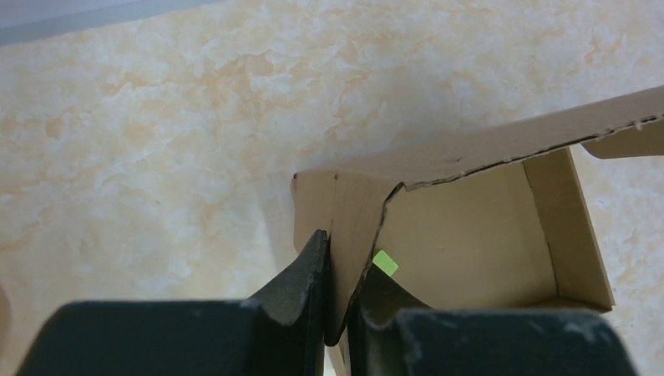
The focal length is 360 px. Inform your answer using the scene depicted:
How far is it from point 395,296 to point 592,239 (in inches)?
14.15

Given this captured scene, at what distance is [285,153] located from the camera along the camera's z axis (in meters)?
0.368

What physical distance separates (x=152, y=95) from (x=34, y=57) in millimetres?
112

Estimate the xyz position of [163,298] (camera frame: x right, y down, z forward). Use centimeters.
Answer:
(-15.4, 10.1, 32.7)

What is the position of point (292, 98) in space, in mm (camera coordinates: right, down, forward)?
(-41, -94, 379)

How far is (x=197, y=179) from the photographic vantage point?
0.349 m

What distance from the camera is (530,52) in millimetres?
438

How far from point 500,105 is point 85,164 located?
441 mm

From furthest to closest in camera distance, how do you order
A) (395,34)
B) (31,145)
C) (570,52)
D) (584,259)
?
(570,52), (395,34), (584,259), (31,145)

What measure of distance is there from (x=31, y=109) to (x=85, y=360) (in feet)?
1.346

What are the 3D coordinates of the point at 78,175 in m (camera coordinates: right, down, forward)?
(-0.235, -0.011, 0.332)

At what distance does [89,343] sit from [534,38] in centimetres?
53.2

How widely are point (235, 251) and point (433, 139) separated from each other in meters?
0.240

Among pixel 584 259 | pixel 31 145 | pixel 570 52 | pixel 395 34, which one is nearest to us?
pixel 31 145

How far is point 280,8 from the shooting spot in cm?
39.4

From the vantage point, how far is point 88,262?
321mm

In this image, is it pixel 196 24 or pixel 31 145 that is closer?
pixel 31 145

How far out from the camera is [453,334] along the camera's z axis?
31 millimetres

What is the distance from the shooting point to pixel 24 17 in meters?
0.344

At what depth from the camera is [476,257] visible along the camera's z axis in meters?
0.380

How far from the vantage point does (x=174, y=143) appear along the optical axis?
35.1 centimetres

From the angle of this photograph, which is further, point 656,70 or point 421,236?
point 656,70

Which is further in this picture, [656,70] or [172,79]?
[656,70]
